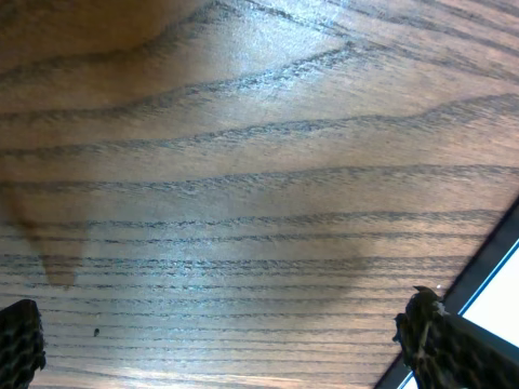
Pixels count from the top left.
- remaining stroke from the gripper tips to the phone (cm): 2.5
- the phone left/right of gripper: right
